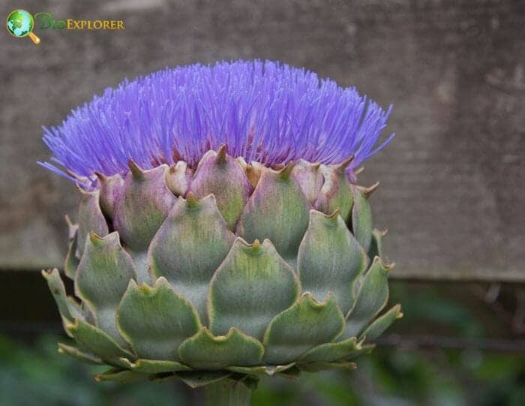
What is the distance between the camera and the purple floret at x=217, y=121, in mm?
Somewhere near 401 mm.
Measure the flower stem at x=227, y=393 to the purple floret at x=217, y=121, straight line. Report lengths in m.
They're about 0.089 m apart.
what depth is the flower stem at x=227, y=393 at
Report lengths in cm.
I'd say 41.6 cm.
